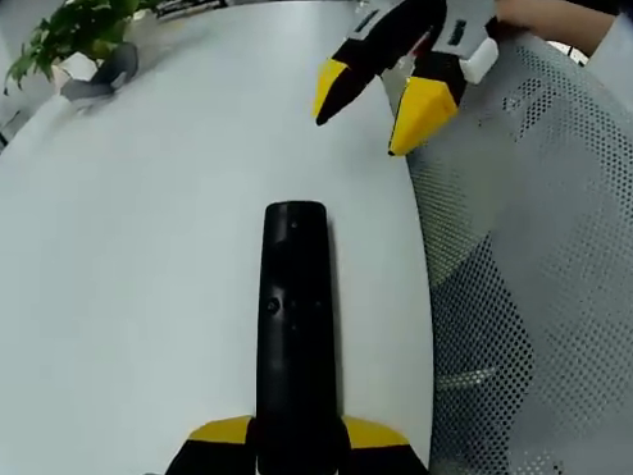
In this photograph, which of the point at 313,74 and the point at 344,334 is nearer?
the point at 344,334

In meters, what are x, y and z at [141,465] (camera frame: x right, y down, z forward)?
(-0.099, 0.122, 0.086)

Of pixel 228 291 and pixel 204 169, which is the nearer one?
pixel 228 291

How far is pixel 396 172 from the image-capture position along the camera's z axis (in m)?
0.205

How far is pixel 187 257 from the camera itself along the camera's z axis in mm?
160

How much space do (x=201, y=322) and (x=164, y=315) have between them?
0.026 meters

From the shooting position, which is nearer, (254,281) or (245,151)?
(254,281)

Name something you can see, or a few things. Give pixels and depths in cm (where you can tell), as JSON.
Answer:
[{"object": "white table", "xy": [109, 287], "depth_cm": 14.7}, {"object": "grey holder", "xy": [105, 71]}, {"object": "black remote", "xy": [295, 338], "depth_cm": 11.7}, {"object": "potted plant", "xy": [89, 24]}]

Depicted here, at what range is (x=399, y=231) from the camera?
0.569 ft

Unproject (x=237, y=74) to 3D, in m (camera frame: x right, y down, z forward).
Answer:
(-0.103, -0.231, 0.318)

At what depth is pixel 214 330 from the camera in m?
0.135

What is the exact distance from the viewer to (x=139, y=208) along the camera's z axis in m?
0.185

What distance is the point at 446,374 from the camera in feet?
0.419

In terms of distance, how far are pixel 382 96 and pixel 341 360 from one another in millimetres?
281

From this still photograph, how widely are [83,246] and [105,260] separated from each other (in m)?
0.039

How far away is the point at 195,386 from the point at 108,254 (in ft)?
0.409

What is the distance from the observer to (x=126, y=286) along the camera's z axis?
148mm

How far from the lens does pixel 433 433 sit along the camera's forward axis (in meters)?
0.111
